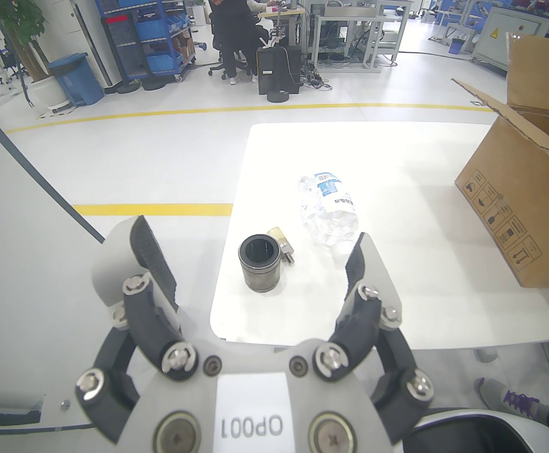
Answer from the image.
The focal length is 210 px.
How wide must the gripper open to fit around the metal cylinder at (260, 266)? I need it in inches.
Just about 1.8 in.
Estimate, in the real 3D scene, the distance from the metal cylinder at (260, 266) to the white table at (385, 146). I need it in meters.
About 0.480 m apart.
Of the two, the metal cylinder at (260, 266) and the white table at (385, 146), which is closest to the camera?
The metal cylinder is closer to the camera.
